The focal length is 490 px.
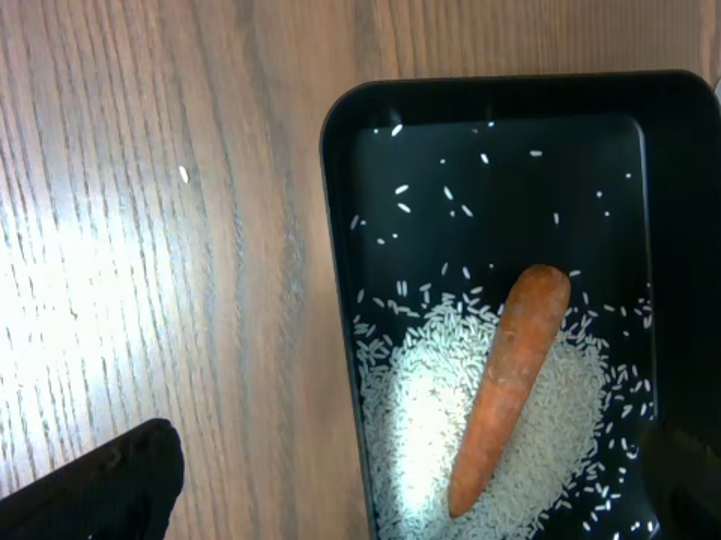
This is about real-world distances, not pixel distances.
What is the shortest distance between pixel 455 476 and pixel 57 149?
22.9 cm

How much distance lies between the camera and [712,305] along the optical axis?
0.742ft

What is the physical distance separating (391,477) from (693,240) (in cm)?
19.2

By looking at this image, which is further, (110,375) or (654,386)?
(654,386)

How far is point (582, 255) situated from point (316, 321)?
141 mm

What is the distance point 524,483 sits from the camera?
0.830ft

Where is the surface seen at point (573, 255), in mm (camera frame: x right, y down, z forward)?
(111, -7, 246)

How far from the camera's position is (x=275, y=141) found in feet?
0.73

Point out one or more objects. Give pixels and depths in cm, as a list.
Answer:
- carrot (506, 374): 22.1 cm
- black bin (346, 225): 22.5 cm

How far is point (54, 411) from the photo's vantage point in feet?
0.72

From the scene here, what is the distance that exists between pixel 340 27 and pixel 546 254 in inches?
5.83

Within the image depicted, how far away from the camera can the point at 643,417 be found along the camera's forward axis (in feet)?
0.86

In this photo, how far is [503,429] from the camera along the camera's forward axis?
226 millimetres

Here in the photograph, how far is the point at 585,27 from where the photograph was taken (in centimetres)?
24.4

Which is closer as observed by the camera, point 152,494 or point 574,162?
point 152,494

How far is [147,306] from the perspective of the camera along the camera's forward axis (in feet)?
0.72

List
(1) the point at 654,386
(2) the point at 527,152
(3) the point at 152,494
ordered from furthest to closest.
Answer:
(1) the point at 654,386 > (2) the point at 527,152 > (3) the point at 152,494

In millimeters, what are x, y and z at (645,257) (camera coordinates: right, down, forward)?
(156, -7, 253)
